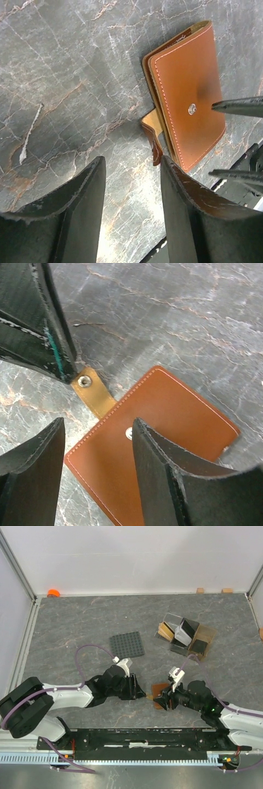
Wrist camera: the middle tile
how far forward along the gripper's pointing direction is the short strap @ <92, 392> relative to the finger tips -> Estimated 3.8 cm.
